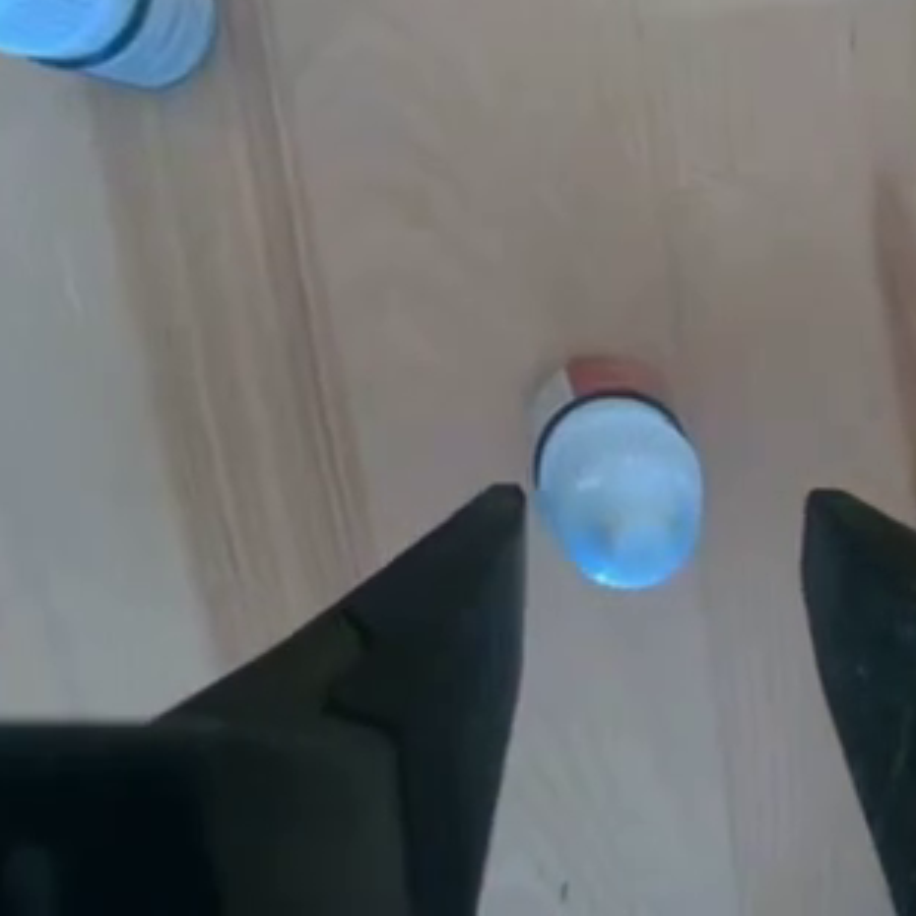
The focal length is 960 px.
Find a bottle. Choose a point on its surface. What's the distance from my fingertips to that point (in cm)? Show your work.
Where the fingertips would meet: pixel (665, 546), depth ≈ 10.9 cm
Bottle: pixel (619, 462), depth ≈ 9.4 cm
Forward = object depth - fingertip depth = 9.4 - 10.9 = -1.5 cm
Right of the fingertips ≈ -0.6 cm
Down from the fingertips ≈ -1.1 cm
Total distance = √(forward² + right² + down²) = √((-1.5)² + (-0.6)² + (-1.1)²) = 2.0 cm
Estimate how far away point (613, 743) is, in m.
0.137
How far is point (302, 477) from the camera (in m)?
0.128
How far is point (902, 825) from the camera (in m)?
0.081
